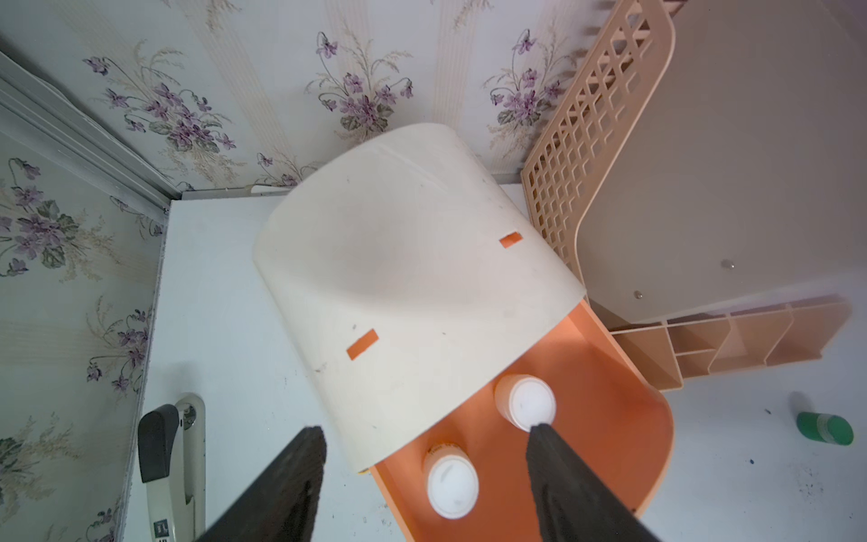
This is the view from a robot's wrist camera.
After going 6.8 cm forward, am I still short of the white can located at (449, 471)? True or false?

false

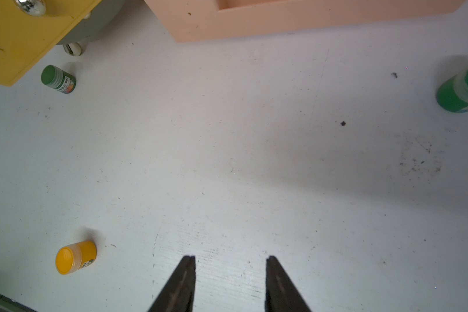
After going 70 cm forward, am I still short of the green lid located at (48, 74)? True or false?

false

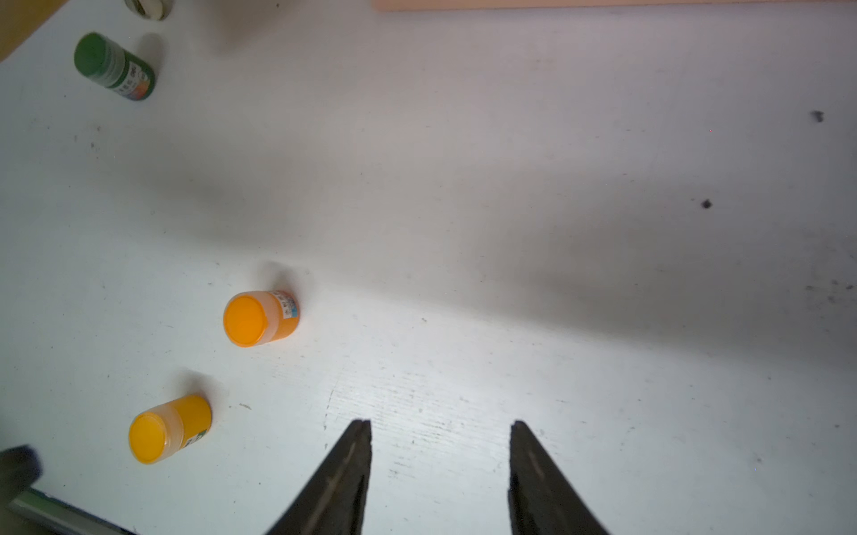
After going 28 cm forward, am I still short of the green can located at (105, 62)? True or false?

false

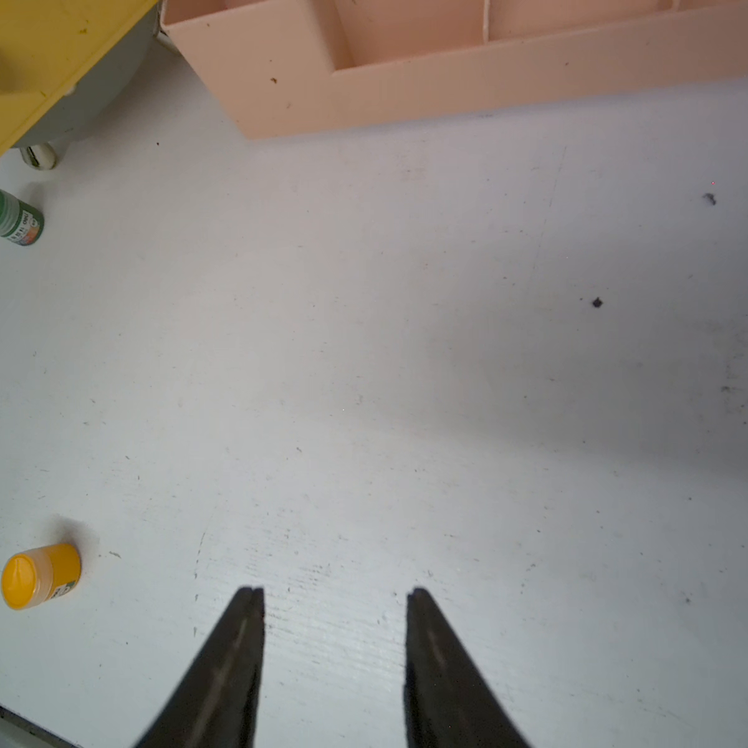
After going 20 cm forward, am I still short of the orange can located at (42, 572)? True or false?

false

